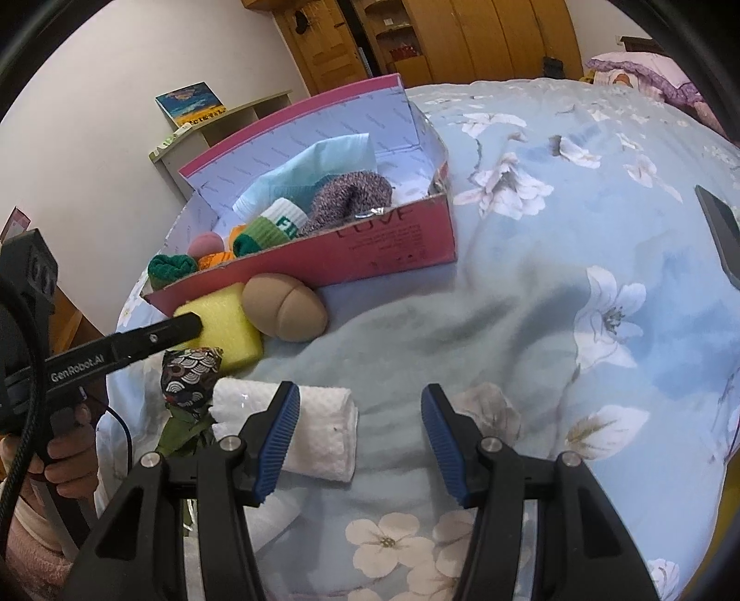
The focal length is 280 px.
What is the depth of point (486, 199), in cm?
18.4
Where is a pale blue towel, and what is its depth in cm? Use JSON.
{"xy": [299, 178], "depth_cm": 20.5}
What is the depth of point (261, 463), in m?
0.07
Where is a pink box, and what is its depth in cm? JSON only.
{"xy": [415, 236], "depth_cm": 15.5}
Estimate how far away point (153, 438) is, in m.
0.18
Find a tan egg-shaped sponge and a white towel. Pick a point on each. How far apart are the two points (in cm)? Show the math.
Tan egg-shaped sponge: pixel (278, 303), depth ≈ 16.3 cm
White towel: pixel (322, 447), depth ≈ 11.7 cm
Difference across the image ≈ 7.3 cm
Depth difference = 16.3 - 11.7 = 4.6 cm
Total distance = sqrt(difference across the image^2 + depth difference^2) = sqrt(7.3^2 + 4.6^2) = 8.6 cm
